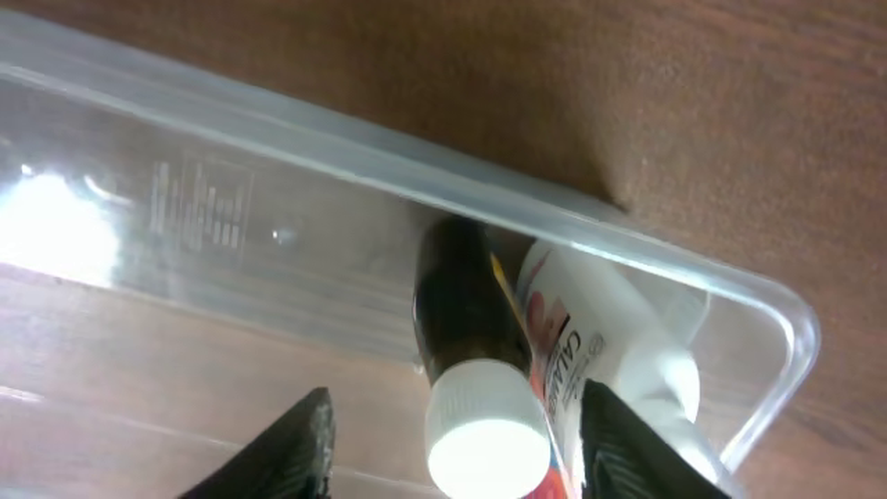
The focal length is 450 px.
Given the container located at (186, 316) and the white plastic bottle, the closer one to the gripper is the white plastic bottle.
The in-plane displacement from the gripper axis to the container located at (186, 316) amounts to 12.9 cm left and 5.4 cm down.
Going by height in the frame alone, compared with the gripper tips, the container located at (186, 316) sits higher.
